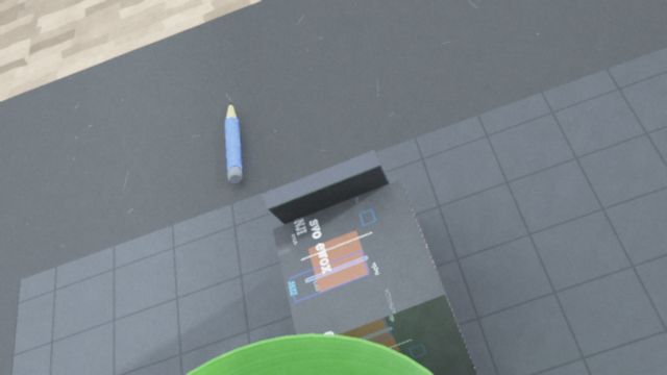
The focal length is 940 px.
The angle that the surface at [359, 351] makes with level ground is 90°.
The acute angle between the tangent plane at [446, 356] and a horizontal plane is 90°.
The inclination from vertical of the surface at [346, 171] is 60°.
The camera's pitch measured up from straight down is 46°.
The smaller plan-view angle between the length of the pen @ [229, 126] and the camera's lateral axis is 83°.
